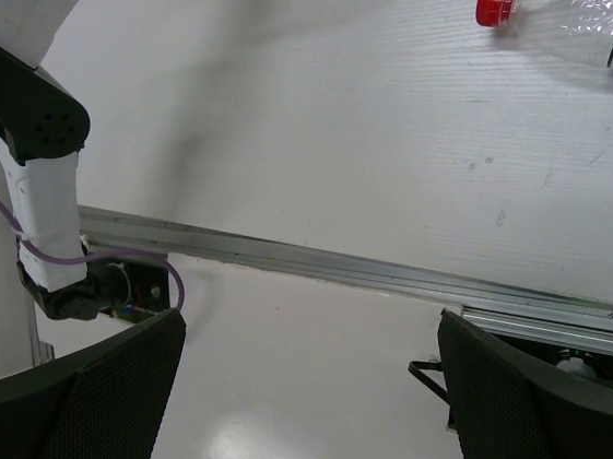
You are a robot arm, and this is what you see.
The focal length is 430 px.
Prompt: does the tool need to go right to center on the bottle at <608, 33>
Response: Yes

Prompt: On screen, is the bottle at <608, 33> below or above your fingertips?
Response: Above

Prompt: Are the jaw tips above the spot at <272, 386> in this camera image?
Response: Yes

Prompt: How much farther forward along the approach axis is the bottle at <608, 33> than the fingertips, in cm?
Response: 20.9 cm

